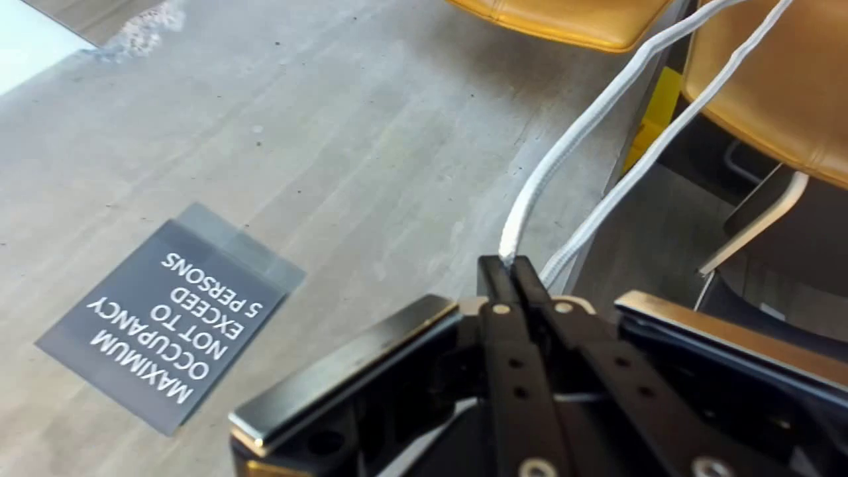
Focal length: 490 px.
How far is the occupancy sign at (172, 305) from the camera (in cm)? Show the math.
Actual size ≈ 21.1 cm
Opposite edges: (103, 391), (235, 228)
Size in pixels = √((235 − 103)² + (391 − 228)²) = 210 px
Depth = focal length × actual size ÷ size in pixels = 490 × 21.1 ÷ 210 = 49.2 cm
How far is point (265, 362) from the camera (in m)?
0.506
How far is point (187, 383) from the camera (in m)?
0.479
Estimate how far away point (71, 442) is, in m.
0.439
